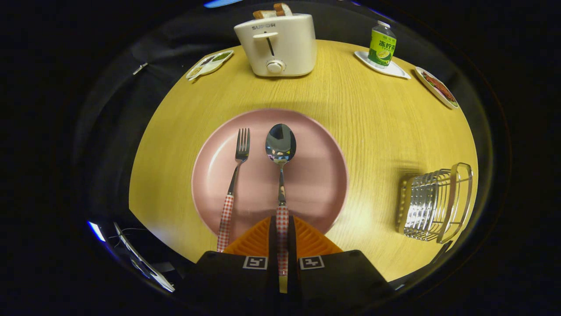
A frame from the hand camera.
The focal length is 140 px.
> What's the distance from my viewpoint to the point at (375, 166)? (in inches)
6.7
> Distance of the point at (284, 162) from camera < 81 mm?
No.
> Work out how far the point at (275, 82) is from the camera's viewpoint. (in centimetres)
24.0
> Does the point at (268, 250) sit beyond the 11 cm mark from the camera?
No.
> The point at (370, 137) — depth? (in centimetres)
18.2
